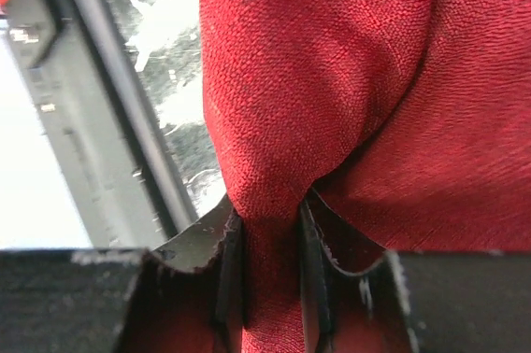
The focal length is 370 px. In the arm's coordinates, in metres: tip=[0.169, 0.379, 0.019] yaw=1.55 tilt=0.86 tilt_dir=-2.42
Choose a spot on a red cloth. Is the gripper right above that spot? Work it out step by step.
Red cloth: at (408, 33)
Spot straight below the gripper: (288, 177)
Offset right in the image ≈ 0.052 m
Offset up in the image ≈ 0.059 m
Image right, in the arm's axes = (cos(yaw), sin(yaw)) = (cos(1.55), sin(1.55)) = (0.021, 1.000)
Image up, in the arm's axes = (-sin(yaw), cos(yaw)) = (-1.000, 0.021)
Move = offset right × image right + offset up × image up = 0.052 × (0.021, 1.000) + 0.059 × (-1.000, 0.021) = (-0.058, 0.053) m
Goal = tip + move = (0.169, 0.379) + (-0.058, 0.053) = (0.111, 0.432) m
Distance to move = √((-0.058)² + 0.053²) = 0.079 m
Lined up (within 0.02 m)? 0.079 ≥ 0.02, so no
